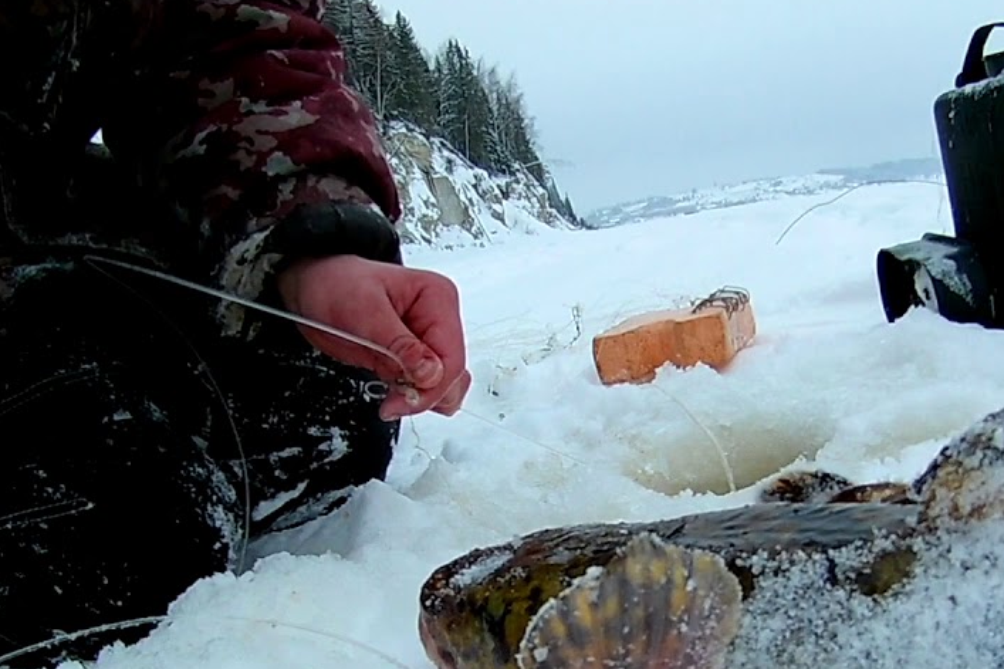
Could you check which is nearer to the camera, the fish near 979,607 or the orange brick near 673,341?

The fish.

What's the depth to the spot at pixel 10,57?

Approx. 0.660 metres.

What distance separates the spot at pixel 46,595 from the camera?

Approx. 0.629 metres.

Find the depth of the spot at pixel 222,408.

Approx. 0.730 metres.

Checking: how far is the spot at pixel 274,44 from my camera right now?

Approx. 0.744 metres.

